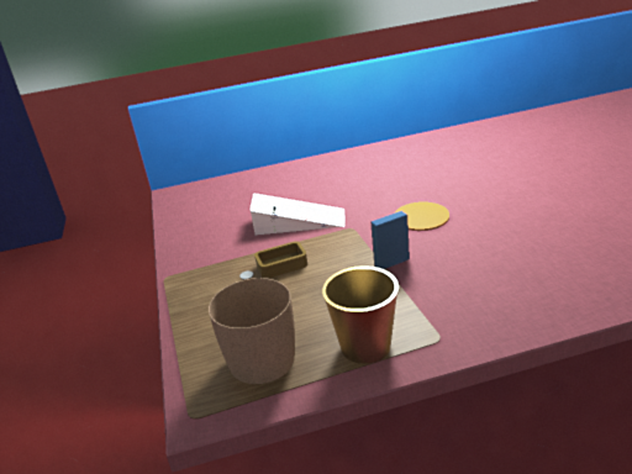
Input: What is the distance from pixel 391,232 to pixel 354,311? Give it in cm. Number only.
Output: 21.4
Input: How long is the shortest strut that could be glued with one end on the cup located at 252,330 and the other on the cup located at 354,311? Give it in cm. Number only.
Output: 3.5
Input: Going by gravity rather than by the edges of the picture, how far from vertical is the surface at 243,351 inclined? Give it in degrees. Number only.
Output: 3
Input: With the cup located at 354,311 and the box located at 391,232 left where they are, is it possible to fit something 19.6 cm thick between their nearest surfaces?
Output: no
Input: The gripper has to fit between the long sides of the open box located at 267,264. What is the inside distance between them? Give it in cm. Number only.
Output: 3.6
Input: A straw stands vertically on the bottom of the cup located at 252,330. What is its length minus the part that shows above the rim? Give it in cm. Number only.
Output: 8.3
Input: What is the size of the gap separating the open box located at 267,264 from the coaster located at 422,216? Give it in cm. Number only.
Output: 16.1
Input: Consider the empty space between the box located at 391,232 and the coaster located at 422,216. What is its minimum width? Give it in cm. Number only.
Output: 7.1
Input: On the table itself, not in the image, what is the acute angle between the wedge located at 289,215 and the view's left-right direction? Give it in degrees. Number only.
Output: 1
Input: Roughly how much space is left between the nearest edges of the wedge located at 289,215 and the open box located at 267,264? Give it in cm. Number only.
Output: 6.9
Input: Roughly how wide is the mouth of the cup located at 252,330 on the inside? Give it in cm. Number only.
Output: 8.9
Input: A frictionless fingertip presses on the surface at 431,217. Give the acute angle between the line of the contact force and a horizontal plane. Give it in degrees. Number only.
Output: 90
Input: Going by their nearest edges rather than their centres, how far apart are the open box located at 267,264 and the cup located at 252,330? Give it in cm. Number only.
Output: 12.8
